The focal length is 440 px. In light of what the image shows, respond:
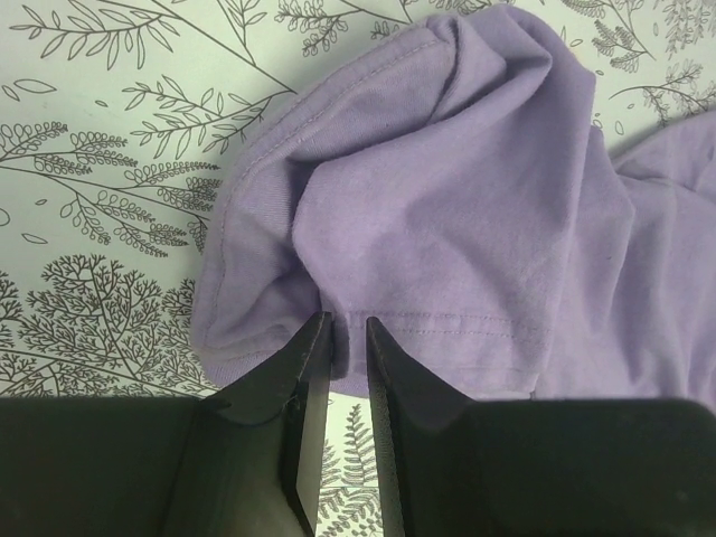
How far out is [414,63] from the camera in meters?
0.132

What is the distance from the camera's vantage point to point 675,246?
0.801 ft

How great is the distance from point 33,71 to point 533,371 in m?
0.194

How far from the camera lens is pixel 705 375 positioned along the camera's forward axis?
31.3 centimetres

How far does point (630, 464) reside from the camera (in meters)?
0.030

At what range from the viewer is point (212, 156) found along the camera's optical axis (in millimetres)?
145

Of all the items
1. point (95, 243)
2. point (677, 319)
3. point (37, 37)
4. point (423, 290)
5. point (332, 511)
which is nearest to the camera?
point (37, 37)

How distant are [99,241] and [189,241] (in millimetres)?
28

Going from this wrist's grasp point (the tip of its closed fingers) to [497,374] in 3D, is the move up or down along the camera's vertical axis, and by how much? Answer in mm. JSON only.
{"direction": "down", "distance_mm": 22}

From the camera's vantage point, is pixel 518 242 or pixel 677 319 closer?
pixel 518 242

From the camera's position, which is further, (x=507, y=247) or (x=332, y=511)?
(x=332, y=511)

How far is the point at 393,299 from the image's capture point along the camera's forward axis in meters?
0.161

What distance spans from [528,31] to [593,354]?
17.6 cm

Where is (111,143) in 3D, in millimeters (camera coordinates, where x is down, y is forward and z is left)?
(-39, 132, 73)

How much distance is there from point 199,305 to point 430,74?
107mm

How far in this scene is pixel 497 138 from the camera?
6.29 inches

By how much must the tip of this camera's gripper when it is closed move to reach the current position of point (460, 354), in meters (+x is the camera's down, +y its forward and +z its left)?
(0.013, 0.016, -0.043)

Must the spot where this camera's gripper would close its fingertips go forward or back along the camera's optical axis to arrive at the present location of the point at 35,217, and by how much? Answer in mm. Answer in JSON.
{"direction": "back", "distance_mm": 18}

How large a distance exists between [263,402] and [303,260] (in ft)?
0.243

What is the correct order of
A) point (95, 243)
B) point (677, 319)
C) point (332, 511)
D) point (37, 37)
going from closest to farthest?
point (37, 37)
point (95, 243)
point (332, 511)
point (677, 319)

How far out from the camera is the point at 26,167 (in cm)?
12.6

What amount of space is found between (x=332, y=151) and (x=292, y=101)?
0.080 feet

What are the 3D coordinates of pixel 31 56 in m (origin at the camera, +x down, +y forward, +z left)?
(-0.059, 0.118, 0.086)

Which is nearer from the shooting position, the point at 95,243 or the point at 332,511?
the point at 95,243

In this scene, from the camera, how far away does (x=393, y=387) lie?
0.084 m

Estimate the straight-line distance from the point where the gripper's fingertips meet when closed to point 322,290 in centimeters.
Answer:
1.4

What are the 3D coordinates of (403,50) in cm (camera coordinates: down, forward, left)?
(-6.6, 13.1, -1.6)
